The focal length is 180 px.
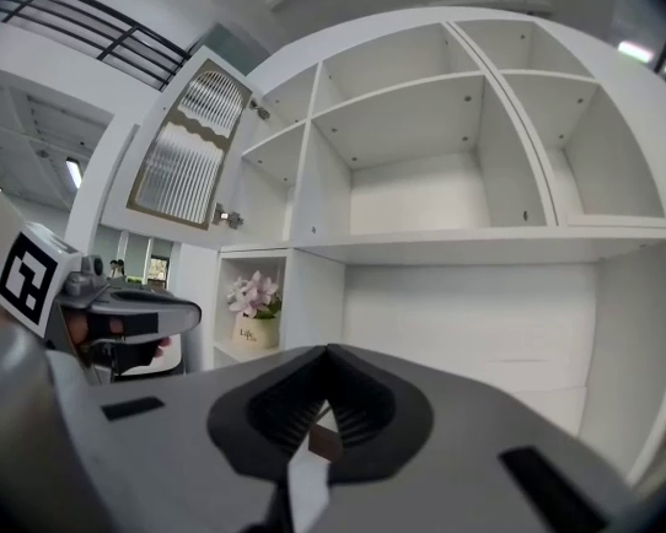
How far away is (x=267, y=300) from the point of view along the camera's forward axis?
442 millimetres

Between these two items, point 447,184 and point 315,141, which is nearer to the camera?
point 315,141

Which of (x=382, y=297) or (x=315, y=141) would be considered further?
(x=382, y=297)

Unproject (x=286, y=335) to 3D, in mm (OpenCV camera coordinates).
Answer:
(-82, 125, 320)

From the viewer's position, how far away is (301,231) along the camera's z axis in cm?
35.2

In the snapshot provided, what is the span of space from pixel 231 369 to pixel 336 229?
43.1 centimetres

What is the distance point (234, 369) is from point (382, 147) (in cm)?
55.8

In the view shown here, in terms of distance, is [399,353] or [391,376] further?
[399,353]

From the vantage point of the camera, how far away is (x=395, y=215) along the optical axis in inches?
19.25

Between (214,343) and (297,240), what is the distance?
0.384m

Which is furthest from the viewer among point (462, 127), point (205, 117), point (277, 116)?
point (277, 116)

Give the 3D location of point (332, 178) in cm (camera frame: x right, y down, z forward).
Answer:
(-0.1, -23.0, 45.4)

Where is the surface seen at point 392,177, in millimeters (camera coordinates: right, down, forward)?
(179, -263, 501)

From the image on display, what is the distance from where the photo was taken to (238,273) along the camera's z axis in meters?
0.510

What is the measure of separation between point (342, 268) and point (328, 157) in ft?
0.979

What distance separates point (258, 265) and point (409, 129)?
1.876 ft

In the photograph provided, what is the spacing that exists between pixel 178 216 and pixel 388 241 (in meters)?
0.477

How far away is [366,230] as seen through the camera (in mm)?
526

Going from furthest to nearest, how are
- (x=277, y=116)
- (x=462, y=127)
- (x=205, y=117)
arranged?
(x=277, y=116), (x=205, y=117), (x=462, y=127)

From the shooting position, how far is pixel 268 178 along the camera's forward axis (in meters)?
0.605

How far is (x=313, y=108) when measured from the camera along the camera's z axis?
14.58 inches

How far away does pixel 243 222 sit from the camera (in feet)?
1.753

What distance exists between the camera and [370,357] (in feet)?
0.299
